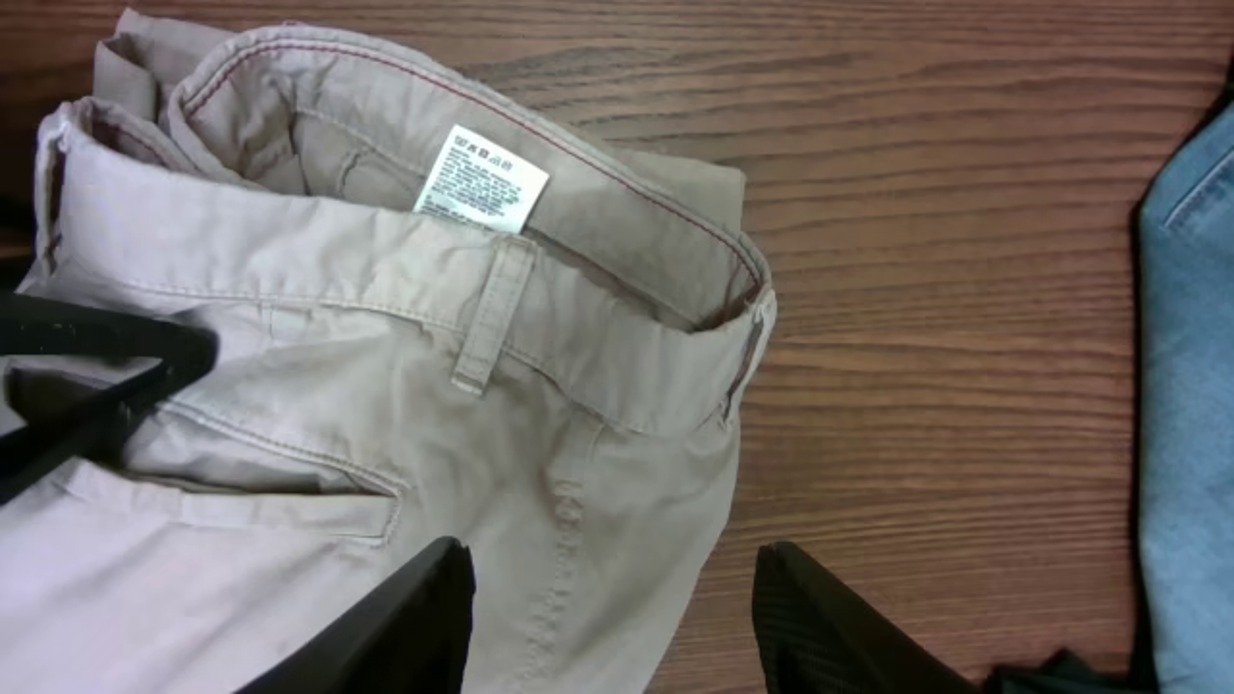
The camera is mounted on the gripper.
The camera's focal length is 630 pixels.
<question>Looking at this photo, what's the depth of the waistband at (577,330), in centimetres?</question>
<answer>I'd say 23.2 centimetres.</answer>
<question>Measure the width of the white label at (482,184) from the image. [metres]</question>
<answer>Around 0.039 metres, I'd say.</answer>
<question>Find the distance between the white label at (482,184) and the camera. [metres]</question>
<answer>Approximately 0.232 metres.</answer>
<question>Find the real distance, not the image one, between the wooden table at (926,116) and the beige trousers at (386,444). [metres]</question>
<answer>Straight line: 0.254 metres.</answer>
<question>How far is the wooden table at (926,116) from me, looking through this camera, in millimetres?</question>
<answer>It's roughly 263 millimetres from the lens.</answer>
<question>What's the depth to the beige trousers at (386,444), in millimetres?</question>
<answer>Maybe 222 millimetres.</answer>
